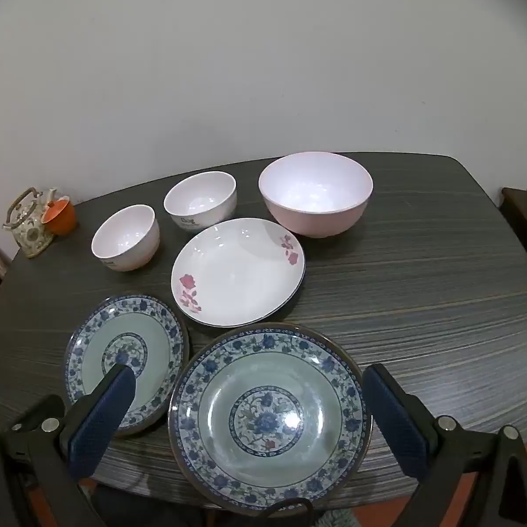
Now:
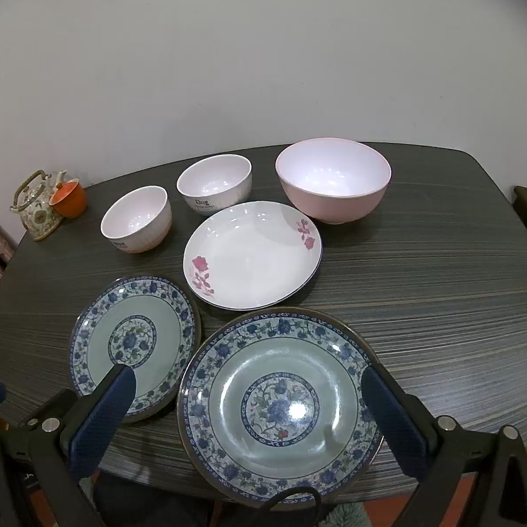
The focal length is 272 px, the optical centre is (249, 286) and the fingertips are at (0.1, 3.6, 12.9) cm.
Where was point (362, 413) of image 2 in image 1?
[346, 423]
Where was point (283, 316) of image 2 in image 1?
[267, 332]
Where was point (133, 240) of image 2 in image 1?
[123, 259]
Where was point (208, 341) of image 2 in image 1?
[196, 357]
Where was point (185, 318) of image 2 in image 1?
[174, 335]
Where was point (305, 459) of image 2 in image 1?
[291, 468]
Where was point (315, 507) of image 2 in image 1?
[306, 513]
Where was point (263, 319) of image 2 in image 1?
[248, 335]
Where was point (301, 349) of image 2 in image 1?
[285, 363]
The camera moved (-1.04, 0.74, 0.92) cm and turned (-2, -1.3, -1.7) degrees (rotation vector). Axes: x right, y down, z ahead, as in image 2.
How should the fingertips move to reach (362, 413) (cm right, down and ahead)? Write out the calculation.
In image 1: (346, 423)
Lens distortion: too large to triangulate
Depth by eye ≈ 20.4 cm
Right of the camera ≈ 9.8 cm
Down from the camera ≈ 11.2 cm
From the fingertips = (right, down, depth) - fingertips = (9.8, 11.2, 20.4) - (0.1, 3.6, 12.9) = (9.7, 7.6, 7.5) cm
Between the fingers? no
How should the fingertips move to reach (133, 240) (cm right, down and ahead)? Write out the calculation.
In image 1: (123, 259)
Lens distortion: too large to triangulate
Depth by eye ≈ 33.0 cm
Right of the camera ≈ -15.2 cm
Down from the camera ≈ -6.0 cm
From the fingertips = (right, down, depth) - fingertips = (-15.2, -6.0, 33.0) - (0.1, 3.6, 12.9) = (-15.3, -9.6, 20.1) cm
Between the fingers? no
